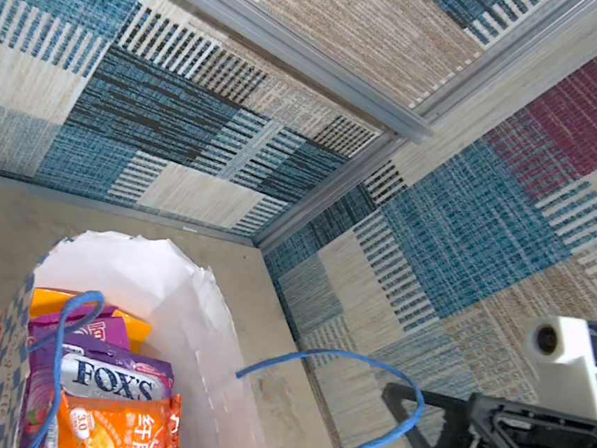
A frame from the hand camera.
### What's the depth to point x=268, y=82? Roughly is fine. Write numbers in words.
seventy-six centimetres

### Looking at this photo, would you say point x=501, y=378 is nearer to the camera than point x=129, y=289?
nope

### How far does the camera sit from point x=172, y=208? Roughly is fine. Write numbers in words.
ninety centimetres

### Distance, point x=447, y=210 to point x=501, y=378? Roughly is fine. Write numbers in words.
twenty-six centimetres

